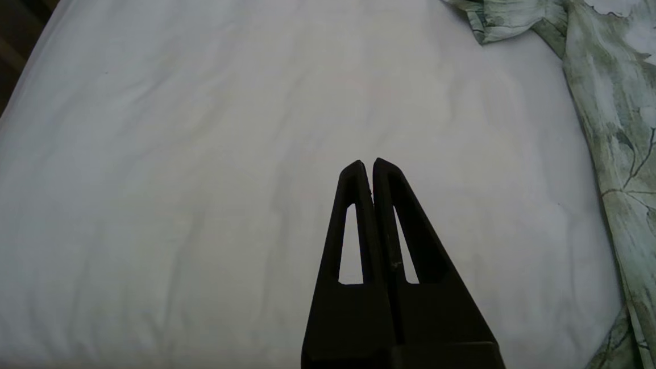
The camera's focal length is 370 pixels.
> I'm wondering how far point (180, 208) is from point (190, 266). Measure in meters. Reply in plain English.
From point (190, 266) to point (180, 208) it is 0.048 m.
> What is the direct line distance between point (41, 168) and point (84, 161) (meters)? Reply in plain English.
As the crow flies, point (41, 168) to point (84, 161) is 0.039 m.
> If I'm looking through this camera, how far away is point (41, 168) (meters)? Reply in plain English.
Seen from the camera, point (41, 168) lies at a depth of 0.325 m.
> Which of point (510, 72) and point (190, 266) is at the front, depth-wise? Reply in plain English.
In this photo, of point (510, 72) and point (190, 266), the one closer to the camera is point (190, 266).
